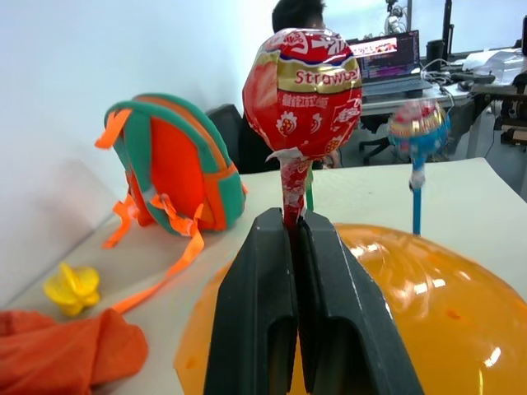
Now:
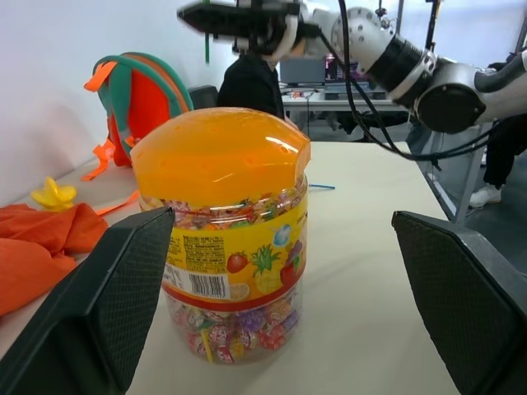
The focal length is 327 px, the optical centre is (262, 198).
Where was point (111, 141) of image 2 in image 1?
[133, 199]
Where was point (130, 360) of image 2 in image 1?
on the gripper
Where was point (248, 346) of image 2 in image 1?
out of view
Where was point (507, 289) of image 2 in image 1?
on the gripper
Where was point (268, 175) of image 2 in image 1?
out of view
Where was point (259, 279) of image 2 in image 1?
out of view
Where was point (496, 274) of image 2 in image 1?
on the gripper
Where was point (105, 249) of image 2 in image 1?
on the gripper
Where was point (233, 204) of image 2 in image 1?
out of view
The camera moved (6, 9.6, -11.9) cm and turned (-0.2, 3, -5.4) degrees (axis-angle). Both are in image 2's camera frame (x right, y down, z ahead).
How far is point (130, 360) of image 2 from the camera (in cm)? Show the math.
Same point in image 1: it moves with the camera, so can't triangulate
Estimated depth ≈ 6.8 cm
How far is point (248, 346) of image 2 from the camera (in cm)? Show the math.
Same point in image 1: out of view, so can't triangulate
Estimated depth ≈ 26.9 cm
